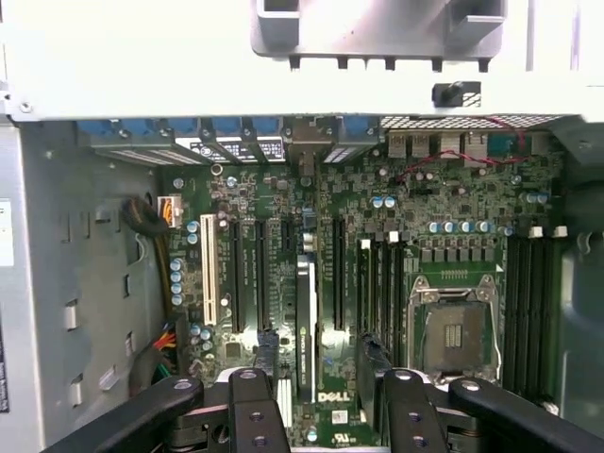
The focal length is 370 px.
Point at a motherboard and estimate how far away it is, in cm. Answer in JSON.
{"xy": [311, 260], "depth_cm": 23.7}
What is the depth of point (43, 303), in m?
0.16
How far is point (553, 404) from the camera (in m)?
0.30
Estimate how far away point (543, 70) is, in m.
0.31
